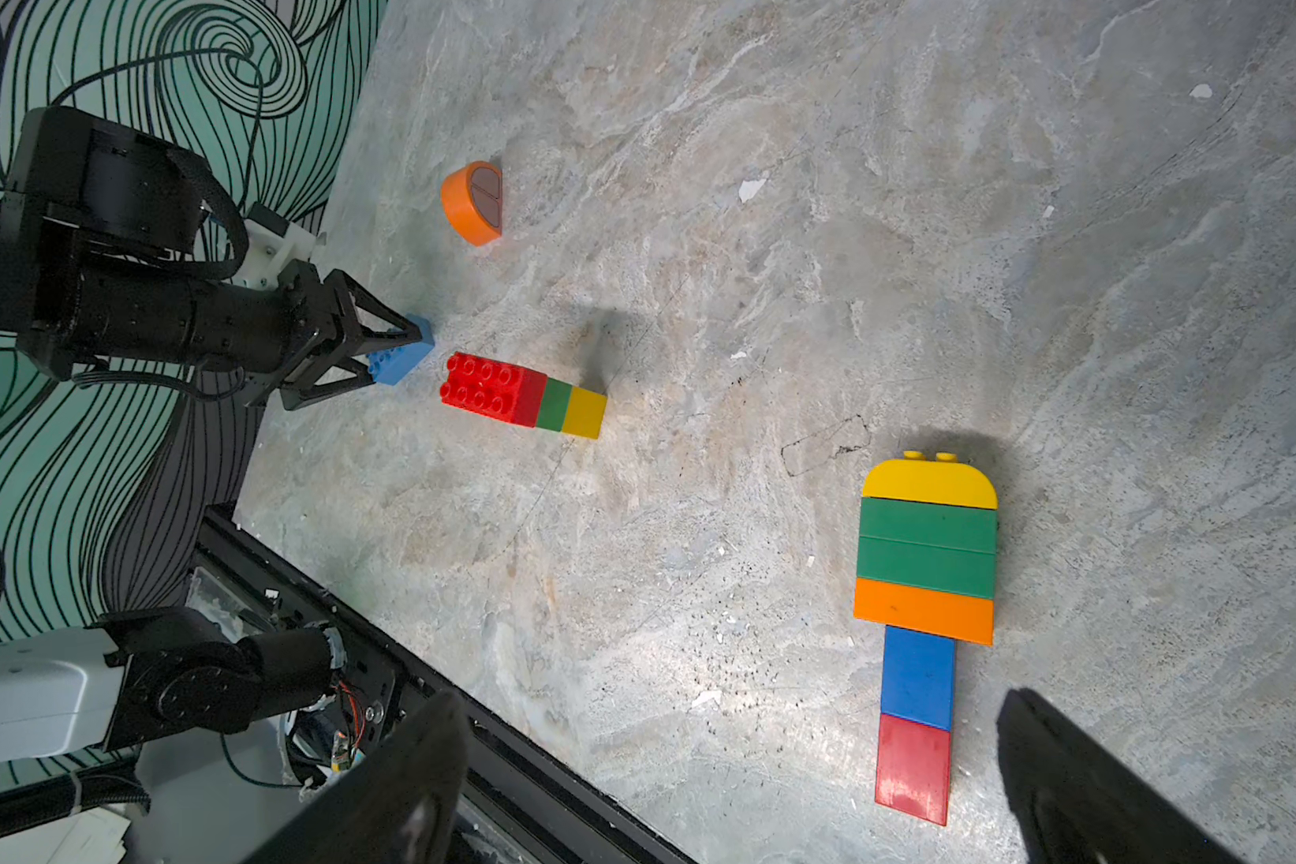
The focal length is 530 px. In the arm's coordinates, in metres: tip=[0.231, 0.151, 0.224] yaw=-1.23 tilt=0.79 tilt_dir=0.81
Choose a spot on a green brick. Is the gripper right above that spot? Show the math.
Green brick: at (937, 569)
Where the gripper would land: (884, 614)
Gap right in the image ≈ 0.025 m
Gap up in the image ≈ 0.021 m
Image right, in the arm's axes = (cos(yaw), sin(yaw)) = (cos(-1.23), sin(-1.23)) = (0.334, -0.942)
Image up, in the arm's axes = (-sin(yaw), cos(yaw)) = (0.942, 0.334)
Move = gap right · image right + gap up · image up = 0.025 · (0.334, -0.942) + 0.021 · (0.942, 0.334) = (0.028, -0.017) m
Goal = tip + move = (0.231, 0.151) + (0.028, -0.017) = (0.259, 0.134) m
Length of the move = √(0.028² + (-0.017)²) = 0.033 m
Lined up (within 0.02 m)? 0.033 ≥ 0.02, so no
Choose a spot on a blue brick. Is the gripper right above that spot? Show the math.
Blue brick: at (916, 654)
Where the gripper would land: (884, 614)
Gap right in the image ≈ 0.013 m
Gap up in the image ≈ -0.016 m
Image right, in the arm's axes = (cos(yaw), sin(yaw)) = (cos(-1.23), sin(-1.23)) = (0.334, -0.942)
Image up, in the arm's axes = (-sin(yaw), cos(yaw)) = (0.942, 0.334)
Move = gap right · image right + gap up · image up = 0.013 · (0.334, -0.942) + (-0.016) · (0.942, 0.334) = (-0.011, -0.018) m
Goal = tip + move = (0.231, 0.151) + (-0.011, -0.018) = (0.220, 0.133) m
Length of the move = √((-0.011)² + (-0.018)²) = 0.021 m
Lined up (within 0.02 m)? 0.021 ≥ 0.02, so no
